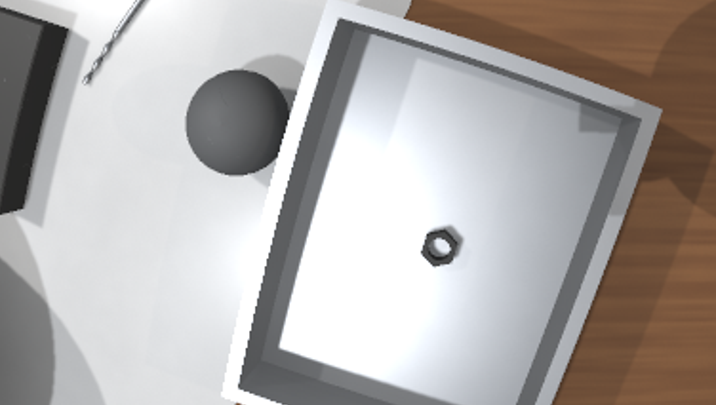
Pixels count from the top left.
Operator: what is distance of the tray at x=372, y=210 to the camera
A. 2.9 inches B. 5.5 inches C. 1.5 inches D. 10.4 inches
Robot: D
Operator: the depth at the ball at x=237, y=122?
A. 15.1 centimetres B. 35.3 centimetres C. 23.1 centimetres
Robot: C
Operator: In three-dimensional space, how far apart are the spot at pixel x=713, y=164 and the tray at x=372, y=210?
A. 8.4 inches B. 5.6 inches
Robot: B
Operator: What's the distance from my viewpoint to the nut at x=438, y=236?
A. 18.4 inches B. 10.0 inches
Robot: B
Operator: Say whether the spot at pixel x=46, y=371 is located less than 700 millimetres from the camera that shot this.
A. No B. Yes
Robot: B
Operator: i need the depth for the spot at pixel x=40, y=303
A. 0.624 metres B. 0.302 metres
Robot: B
